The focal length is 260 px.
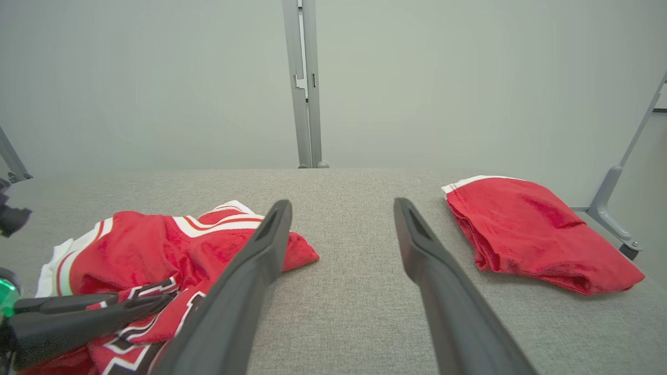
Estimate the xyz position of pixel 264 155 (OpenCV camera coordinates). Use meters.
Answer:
(-0.215, -0.099, 0.814)

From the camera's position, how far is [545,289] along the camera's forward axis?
24.4cm

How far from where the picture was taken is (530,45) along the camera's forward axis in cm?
65.3

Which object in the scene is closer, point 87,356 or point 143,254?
point 87,356

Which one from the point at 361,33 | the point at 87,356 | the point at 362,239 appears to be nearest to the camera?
the point at 87,356

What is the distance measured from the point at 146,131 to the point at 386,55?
0.75 meters

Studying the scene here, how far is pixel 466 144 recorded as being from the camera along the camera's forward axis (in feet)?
2.58

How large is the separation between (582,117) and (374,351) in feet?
3.11

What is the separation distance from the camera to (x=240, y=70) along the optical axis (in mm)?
696

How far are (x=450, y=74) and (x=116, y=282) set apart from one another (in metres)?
0.80

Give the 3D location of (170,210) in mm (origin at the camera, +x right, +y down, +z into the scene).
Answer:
(-227, 33, 355)

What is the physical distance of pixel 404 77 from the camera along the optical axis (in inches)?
27.67

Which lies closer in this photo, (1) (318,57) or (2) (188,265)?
(2) (188,265)

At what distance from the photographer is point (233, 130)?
2.550 feet

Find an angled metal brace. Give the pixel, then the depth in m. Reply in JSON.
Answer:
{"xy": [604, 195], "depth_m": 0.841}

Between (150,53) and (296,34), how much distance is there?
40.5 cm

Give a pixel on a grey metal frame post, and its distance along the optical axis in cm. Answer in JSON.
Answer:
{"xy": [314, 111], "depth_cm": 75.6}

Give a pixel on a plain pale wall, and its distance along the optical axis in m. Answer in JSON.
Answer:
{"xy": [156, 78], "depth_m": 0.709}

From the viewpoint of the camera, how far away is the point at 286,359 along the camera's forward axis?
194mm

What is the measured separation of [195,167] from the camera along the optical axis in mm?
831
